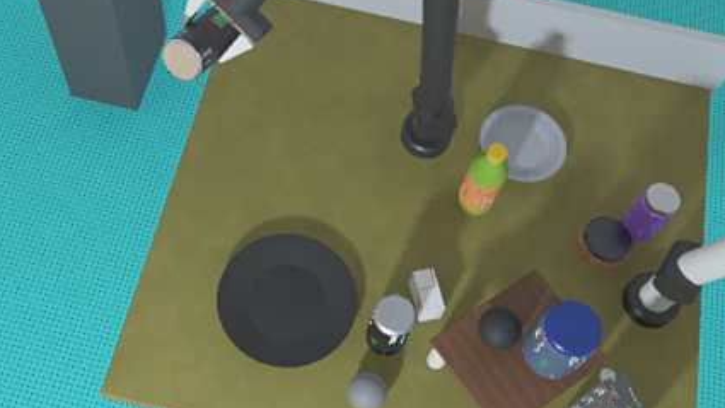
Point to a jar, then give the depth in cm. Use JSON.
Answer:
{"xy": [562, 338], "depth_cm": 130.3}

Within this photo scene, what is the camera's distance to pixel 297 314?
59.43 inches

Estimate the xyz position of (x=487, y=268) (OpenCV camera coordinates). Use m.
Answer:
(0.213, 0.111, 1.585)

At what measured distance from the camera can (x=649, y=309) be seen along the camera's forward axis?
1545 mm

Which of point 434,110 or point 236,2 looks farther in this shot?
point 434,110

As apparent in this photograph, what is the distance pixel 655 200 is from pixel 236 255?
702 mm

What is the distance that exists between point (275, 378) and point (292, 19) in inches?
27.80

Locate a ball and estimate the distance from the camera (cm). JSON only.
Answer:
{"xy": [498, 328], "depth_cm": 136.4}

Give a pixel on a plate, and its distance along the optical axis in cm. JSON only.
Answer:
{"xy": [526, 142], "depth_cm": 169.6}

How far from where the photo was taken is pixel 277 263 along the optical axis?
1543mm

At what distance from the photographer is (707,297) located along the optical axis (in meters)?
2.62

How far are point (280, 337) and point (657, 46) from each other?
87.8 cm

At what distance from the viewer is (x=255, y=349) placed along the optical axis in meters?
1.47

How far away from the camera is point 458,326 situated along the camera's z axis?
4.678 ft

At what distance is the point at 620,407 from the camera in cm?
131.7

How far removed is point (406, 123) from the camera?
165.2 centimetres

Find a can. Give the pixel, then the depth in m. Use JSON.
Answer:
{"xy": [389, 325], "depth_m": 1.395}

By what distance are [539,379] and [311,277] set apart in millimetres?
406

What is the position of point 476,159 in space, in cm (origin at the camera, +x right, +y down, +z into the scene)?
(18.8, -7.4, 152.0)
